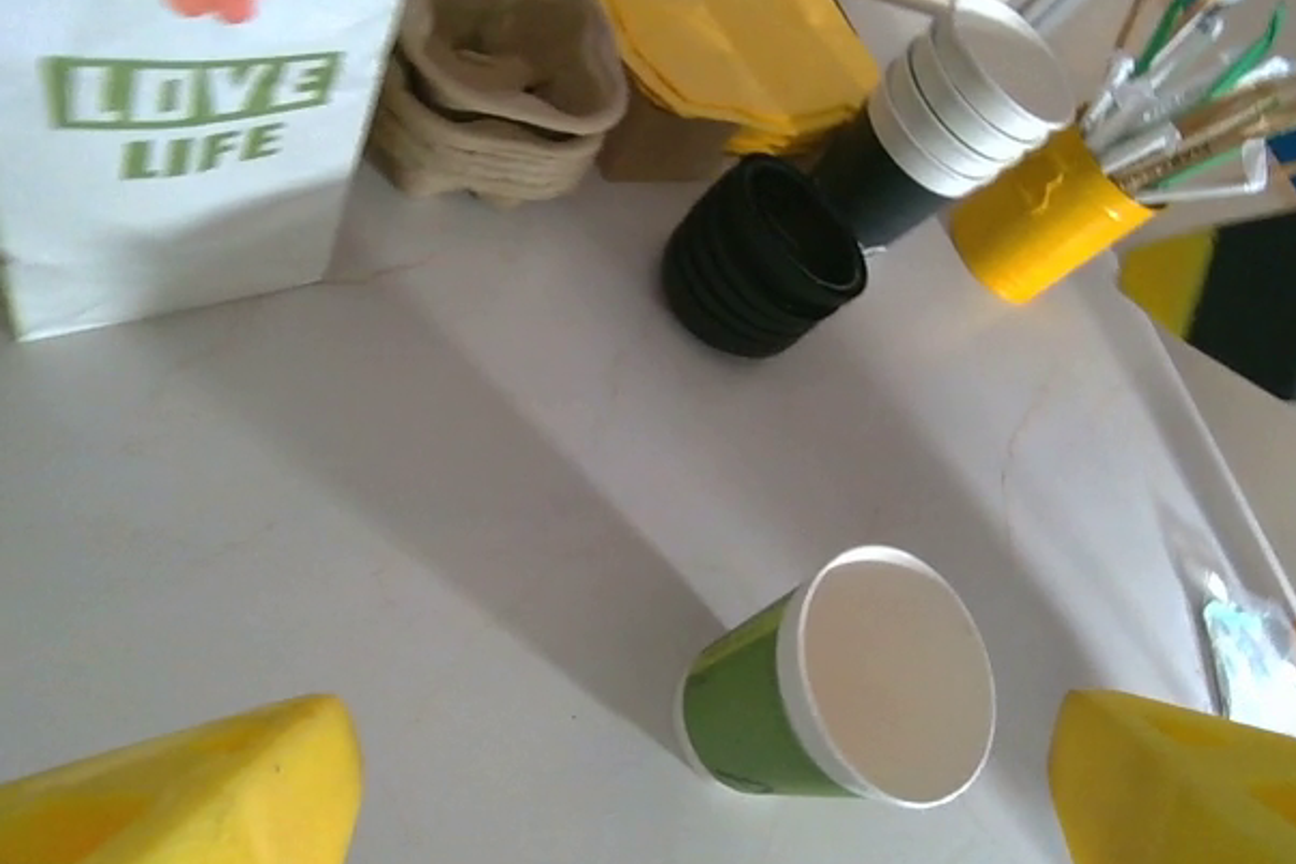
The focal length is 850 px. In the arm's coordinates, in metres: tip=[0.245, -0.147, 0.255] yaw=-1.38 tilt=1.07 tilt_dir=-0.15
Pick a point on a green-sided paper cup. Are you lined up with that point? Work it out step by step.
Green-sided paper cup: at (852, 690)
Where the gripper would land if it went straight down: (325, 854)
Gap right in the picture: about 0.154 m
Gap up in the picture: about 0.052 m
Picture right, in the arm's axes = (cos(yaw), sin(yaw)) = (cos(-1.38), sin(-1.38)) = (0.190, -0.982)
Picture up, in the arm's axes = (-sin(yaw), cos(yaw)) = (0.982, 0.190)
Move = gap right * picture right + gap up * picture up = 0.154 * (0.190, -0.982) + 0.052 * (0.982, 0.190) = (0.080, -0.141) m
New position = tip + move = (0.245, -0.147) + (0.080, -0.141) = (0.325, -0.288) m
Distance to move = sqrt(0.080^2 + (-0.141)^2) = 0.162 m
Lined up (within 0.02 m)? 0.162 >= 0.02, so no
